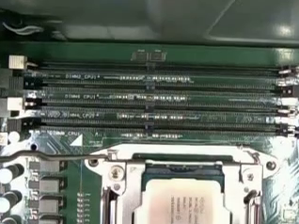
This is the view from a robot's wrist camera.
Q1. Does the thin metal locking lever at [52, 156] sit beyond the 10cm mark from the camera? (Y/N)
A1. Y

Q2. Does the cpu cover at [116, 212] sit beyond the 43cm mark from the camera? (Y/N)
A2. N

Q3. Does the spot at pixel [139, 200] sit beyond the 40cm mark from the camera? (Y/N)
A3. N

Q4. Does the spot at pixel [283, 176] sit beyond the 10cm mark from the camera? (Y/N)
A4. Y

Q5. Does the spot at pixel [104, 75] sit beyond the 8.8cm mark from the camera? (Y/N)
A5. Y

